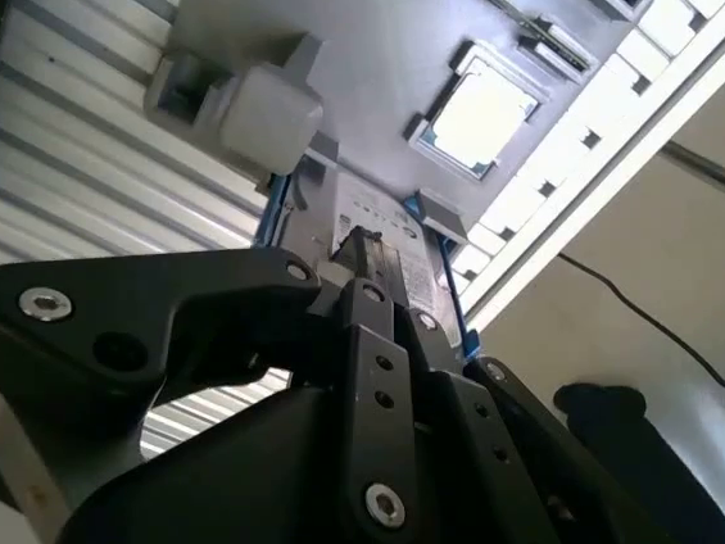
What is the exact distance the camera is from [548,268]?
52.50 inches

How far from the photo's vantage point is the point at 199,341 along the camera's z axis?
3.54 inches

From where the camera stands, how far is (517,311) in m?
1.407

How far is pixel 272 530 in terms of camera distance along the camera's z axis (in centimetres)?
6.0

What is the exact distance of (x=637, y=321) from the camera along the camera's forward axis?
1.429m

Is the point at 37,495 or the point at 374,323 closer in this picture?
the point at 37,495

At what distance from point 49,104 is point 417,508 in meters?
0.335

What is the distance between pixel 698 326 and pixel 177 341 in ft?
5.529

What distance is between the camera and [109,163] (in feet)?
1.057

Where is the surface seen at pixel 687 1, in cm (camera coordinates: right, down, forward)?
(18.1, -15.1, 28.7)

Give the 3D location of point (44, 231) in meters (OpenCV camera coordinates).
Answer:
(-0.221, -0.028, 0.345)

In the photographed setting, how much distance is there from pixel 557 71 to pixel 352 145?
0.124 meters

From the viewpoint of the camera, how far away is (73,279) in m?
0.074

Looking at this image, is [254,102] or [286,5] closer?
[254,102]

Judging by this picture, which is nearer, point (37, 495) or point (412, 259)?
point (37, 495)

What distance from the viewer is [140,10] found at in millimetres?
278

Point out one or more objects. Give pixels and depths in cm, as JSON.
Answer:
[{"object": "disk", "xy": [392, 229], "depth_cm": 28.5}]

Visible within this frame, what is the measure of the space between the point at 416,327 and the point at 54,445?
7.5 centimetres
